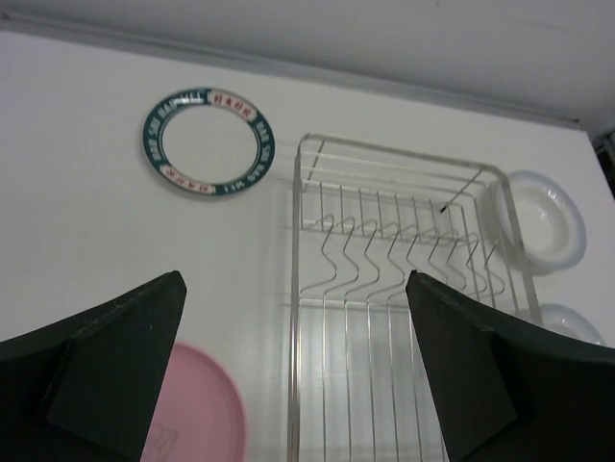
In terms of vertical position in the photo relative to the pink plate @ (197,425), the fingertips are further up.
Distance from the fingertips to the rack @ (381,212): 18 in.
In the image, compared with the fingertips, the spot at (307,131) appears higher.
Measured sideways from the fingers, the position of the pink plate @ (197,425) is 5 in to the left.
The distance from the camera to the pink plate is 16 in.
